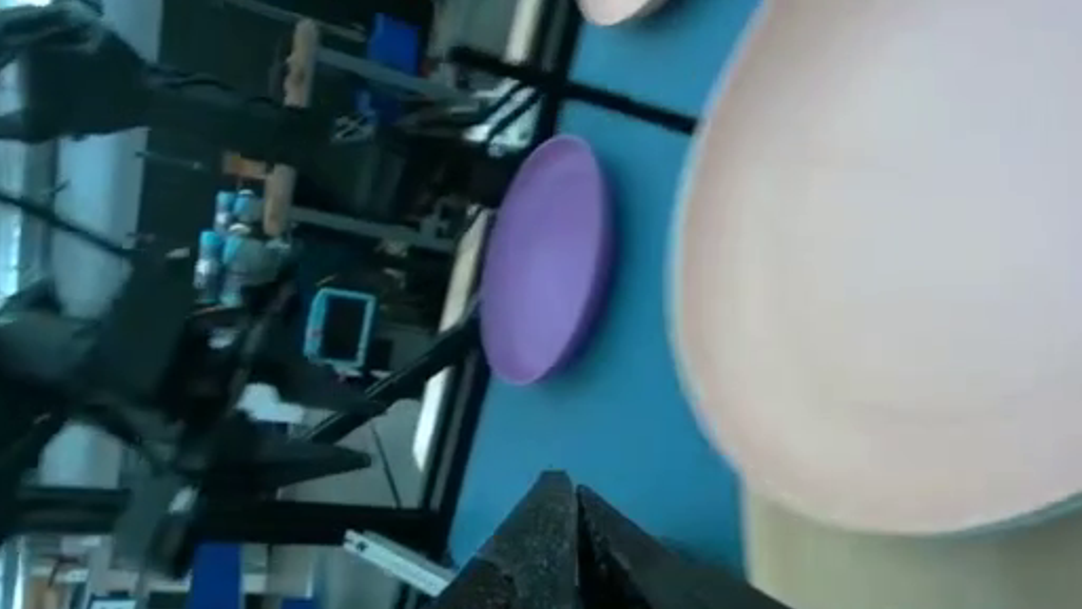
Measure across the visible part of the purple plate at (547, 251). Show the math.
True span ≈ 19.0 cm
Edge pixels: (512, 383), (582, 139)
Span in the image = √((582 − 512)² + (383 − 139)²) = 254 px
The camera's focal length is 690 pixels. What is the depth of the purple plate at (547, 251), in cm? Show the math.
Distance from the camera = focal length × true span / span in the image = 690 × 19.0 / 254 = 51.6 cm
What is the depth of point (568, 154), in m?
0.516
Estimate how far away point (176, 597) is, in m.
3.554
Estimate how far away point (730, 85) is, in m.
0.264
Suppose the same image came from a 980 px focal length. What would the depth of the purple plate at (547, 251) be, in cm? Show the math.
Distance from the camera = focal length × true span / span in the image = 980 × 19.0 / 254 = 73.3 cm
